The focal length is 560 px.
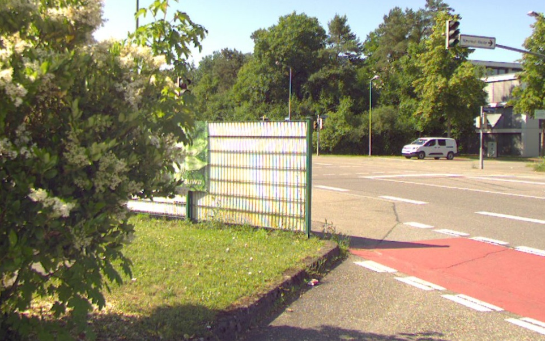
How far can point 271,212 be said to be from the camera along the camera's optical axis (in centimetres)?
780

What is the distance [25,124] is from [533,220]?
28.5 feet

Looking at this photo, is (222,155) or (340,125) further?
(340,125)

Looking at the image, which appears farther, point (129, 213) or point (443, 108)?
point (443, 108)

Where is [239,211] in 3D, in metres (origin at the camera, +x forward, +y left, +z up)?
(8.05, 0.48, -0.55)

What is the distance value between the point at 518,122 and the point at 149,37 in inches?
2910

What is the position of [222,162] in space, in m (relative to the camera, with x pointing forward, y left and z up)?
(8.12, 0.73, 0.11)

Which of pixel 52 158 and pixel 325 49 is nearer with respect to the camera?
pixel 52 158

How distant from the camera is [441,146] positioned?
48689 millimetres

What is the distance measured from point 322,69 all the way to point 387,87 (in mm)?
7644

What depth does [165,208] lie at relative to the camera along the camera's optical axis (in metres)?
8.65

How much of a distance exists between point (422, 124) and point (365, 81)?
1250 cm

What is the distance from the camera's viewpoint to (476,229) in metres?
8.77

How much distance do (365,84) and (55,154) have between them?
67460 millimetres

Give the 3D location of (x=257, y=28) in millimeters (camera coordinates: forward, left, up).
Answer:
(77071, 2117, 18823)

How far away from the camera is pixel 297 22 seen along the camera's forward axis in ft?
211

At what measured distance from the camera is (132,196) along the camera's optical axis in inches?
353

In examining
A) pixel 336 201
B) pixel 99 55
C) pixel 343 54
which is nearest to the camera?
pixel 99 55

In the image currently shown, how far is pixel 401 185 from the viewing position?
51.1ft

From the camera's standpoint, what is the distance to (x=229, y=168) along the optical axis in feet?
26.5

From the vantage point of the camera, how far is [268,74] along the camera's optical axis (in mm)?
63523

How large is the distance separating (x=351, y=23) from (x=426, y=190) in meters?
52.9

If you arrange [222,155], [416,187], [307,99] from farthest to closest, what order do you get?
[307,99] → [416,187] → [222,155]
